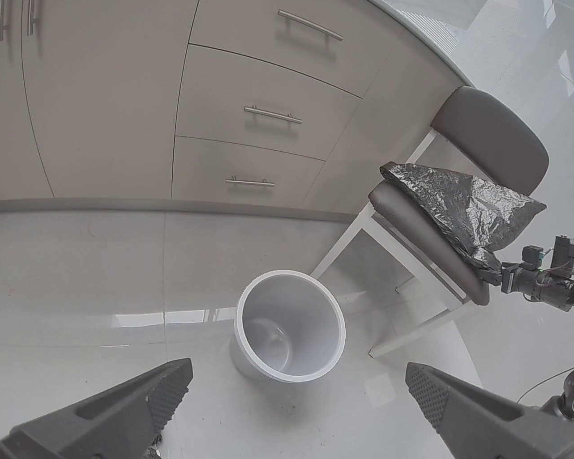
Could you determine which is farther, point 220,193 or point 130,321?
point 220,193

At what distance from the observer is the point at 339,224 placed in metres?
1.12

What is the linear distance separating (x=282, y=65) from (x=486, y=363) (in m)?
1.46

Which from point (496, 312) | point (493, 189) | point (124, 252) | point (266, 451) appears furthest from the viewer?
point (496, 312)

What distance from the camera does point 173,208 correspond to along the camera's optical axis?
0.79 m

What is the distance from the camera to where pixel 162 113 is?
480mm

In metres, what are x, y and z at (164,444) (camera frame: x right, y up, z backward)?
(-0.286, -0.476, -0.352)

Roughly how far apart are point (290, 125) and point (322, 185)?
0.906ft

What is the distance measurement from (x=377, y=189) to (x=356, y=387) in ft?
1.95

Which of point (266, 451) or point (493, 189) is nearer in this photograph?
point (266, 451)

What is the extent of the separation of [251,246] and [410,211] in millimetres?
548

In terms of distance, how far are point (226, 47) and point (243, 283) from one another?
0.64m

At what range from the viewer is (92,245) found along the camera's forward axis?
0.59 m

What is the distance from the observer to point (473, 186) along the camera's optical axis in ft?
1.73

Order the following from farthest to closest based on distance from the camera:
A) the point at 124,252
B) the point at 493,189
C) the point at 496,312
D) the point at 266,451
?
the point at 496,312, the point at 124,252, the point at 493,189, the point at 266,451

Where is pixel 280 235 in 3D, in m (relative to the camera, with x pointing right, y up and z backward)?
(-0.026, -0.022, -0.921)

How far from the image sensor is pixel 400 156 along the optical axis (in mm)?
793

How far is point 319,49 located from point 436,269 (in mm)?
571

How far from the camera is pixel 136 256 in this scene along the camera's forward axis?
2.087 feet

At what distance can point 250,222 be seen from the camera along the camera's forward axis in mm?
906

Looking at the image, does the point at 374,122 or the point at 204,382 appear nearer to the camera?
the point at 204,382

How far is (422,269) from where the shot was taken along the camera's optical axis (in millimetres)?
480

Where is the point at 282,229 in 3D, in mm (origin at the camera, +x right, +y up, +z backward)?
(-17, 2, -949)
